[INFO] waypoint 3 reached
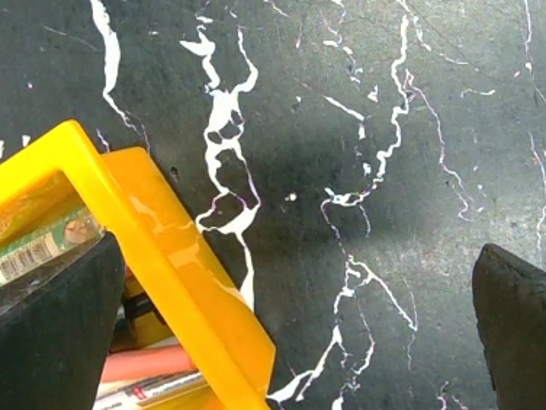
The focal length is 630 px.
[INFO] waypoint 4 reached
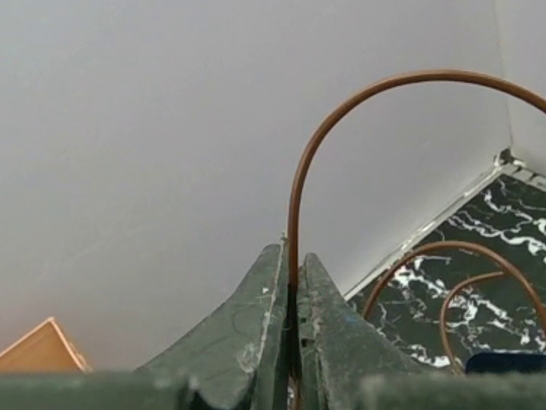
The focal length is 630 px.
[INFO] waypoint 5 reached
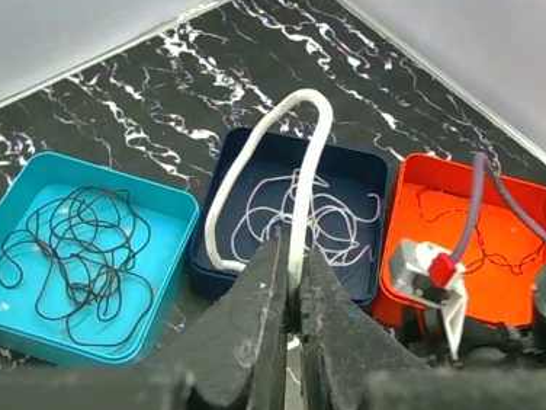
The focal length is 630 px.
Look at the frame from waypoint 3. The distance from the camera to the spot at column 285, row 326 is ten inches.
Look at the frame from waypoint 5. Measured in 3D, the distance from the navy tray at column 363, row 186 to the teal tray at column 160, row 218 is nine inches.
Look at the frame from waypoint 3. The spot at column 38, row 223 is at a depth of ten inches.
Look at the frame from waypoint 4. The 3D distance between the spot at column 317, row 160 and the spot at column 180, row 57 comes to nine inches.
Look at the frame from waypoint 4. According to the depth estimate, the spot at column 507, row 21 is thirty-four inches from the camera.
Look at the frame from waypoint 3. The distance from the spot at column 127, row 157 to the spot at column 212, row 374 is three inches.
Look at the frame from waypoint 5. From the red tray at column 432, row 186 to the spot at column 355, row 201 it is four inches.
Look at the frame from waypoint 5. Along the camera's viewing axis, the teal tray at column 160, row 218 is twenty-seven inches out.
